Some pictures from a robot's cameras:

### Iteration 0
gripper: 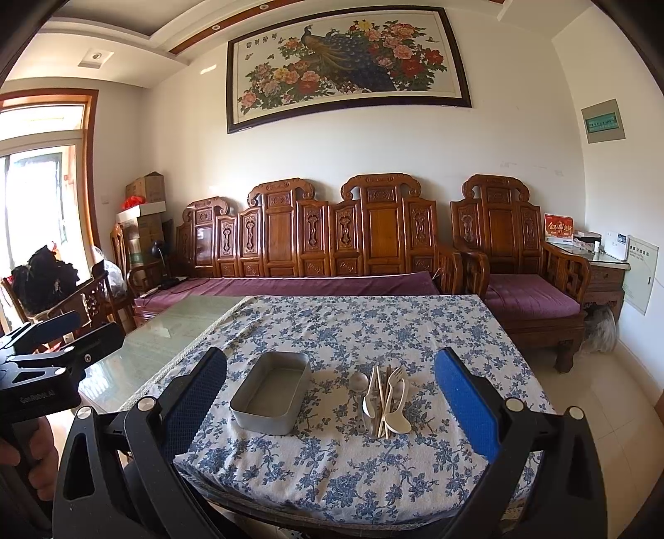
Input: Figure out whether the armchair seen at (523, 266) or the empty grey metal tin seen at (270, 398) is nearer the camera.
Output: The empty grey metal tin.
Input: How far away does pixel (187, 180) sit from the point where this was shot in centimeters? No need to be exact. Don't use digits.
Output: One hundred eighty-eight centimetres.

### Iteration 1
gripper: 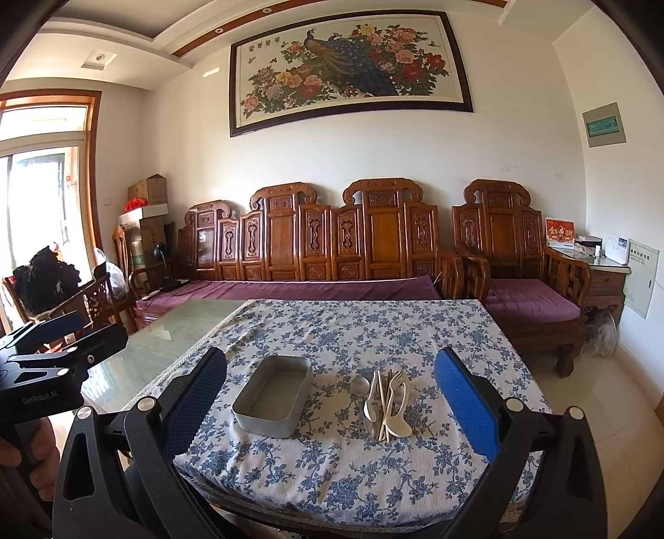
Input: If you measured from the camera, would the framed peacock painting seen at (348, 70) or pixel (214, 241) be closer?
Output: The framed peacock painting seen at (348, 70).
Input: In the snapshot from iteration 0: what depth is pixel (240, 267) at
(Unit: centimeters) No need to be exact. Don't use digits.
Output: One hundred eighty-four centimetres.
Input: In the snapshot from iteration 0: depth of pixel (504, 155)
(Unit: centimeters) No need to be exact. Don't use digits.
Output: One hundred twenty-nine centimetres.
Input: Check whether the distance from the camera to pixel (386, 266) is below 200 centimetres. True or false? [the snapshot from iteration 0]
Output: True.
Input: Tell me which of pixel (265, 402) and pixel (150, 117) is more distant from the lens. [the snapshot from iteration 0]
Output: Pixel (150, 117).
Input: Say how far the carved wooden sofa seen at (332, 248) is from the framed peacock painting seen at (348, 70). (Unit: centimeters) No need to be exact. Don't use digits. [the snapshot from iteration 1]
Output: One hundred thirty-two centimetres.
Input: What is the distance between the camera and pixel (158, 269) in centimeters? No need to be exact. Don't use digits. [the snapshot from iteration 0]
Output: One hundred seventy-six centimetres.
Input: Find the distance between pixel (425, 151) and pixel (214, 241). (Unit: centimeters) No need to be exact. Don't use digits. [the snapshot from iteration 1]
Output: One hundred seventy-two centimetres.
